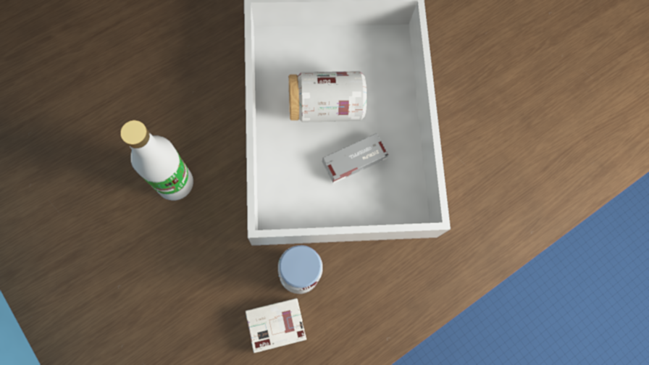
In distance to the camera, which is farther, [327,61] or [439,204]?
[327,61]

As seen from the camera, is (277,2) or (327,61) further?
(327,61)

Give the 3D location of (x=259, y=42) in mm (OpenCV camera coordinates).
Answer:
(-114, -247, 932)

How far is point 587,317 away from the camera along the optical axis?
1523 millimetres

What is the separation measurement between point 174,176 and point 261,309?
234mm

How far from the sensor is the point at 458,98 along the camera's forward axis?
931 mm

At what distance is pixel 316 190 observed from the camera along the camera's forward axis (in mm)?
868

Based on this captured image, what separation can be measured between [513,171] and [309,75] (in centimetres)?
38.2

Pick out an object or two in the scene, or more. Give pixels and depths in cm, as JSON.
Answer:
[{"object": "jar", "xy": [300, 269], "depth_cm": 72.7}, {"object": "box", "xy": [275, 325], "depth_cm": 78.5}]

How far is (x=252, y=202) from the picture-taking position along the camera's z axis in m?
0.78

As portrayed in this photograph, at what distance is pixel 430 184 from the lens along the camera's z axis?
85.2cm

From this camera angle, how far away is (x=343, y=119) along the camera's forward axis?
862 mm

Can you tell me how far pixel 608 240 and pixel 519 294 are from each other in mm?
329

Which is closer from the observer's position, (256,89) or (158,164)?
(158,164)

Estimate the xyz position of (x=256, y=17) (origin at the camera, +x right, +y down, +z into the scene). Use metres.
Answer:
(-0.118, -0.285, 0.912)

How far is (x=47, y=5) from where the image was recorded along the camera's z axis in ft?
3.05

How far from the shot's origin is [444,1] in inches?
38.59

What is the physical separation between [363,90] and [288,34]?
203 millimetres
